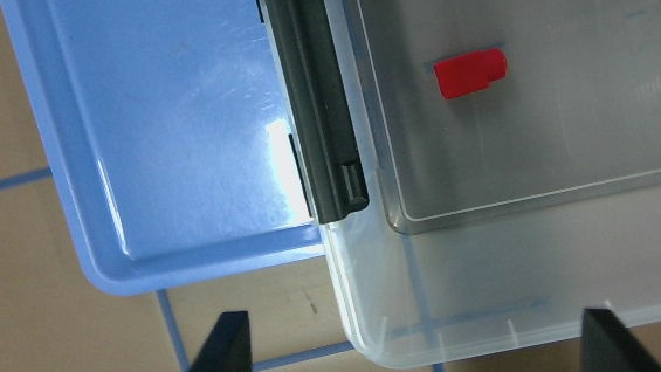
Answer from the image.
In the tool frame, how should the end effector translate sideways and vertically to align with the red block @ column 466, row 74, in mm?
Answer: The alignment correction needed for the red block @ column 466, row 74 in the gripper frame is 60 millimetres to the right and 65 millimetres up.
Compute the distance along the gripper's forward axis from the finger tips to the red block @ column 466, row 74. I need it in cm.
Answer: In the pointing direction, the distance still to close between the jaws and the red block @ column 466, row 74 is 29.2 centimetres.
